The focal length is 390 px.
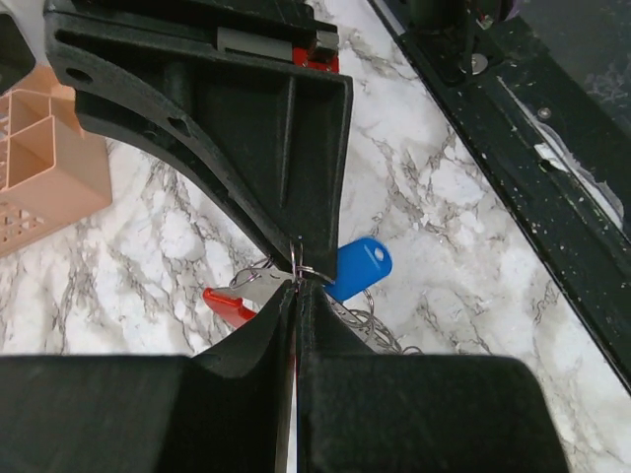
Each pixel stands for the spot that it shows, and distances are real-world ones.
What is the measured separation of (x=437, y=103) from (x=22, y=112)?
0.521 metres

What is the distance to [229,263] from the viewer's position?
1.371ft

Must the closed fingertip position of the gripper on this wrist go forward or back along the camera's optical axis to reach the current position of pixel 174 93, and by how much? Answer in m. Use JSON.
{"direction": "back", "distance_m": 0.023}

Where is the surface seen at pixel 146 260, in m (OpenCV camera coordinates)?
(-0.200, 0.022, 0.447)

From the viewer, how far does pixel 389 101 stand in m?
0.447

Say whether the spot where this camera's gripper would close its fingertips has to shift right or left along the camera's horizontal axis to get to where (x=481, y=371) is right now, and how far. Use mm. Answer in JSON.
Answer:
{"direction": "right", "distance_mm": 21}

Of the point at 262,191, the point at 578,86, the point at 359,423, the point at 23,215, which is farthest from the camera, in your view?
the point at 23,215

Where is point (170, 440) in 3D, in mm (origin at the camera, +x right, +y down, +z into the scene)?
(-12, 16, 30)

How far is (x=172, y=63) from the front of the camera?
126 mm

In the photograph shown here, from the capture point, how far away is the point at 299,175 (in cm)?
15.0

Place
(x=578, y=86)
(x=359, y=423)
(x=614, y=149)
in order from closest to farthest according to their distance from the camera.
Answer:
(x=359, y=423), (x=614, y=149), (x=578, y=86)

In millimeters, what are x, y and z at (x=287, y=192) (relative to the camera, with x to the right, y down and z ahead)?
(-12, -19, 148)

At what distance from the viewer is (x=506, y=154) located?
0.388 m

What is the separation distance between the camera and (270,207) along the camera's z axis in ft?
0.477

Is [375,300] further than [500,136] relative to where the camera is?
No

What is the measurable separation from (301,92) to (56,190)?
0.421 metres

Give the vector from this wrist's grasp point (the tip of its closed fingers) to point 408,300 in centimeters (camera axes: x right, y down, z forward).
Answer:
(9.0, 3.5, 20.7)

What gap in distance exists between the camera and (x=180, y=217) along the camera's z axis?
459 mm

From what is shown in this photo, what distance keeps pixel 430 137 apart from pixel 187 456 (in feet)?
1.393

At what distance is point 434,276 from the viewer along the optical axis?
1.175 feet

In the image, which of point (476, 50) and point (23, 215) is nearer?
point (476, 50)

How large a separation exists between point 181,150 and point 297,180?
0.052m

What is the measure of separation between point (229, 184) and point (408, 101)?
1.176 feet

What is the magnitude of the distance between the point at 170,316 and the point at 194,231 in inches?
3.94

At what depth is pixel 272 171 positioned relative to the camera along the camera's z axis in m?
0.146

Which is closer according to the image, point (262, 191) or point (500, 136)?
point (262, 191)

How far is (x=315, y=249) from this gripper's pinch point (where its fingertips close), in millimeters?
17
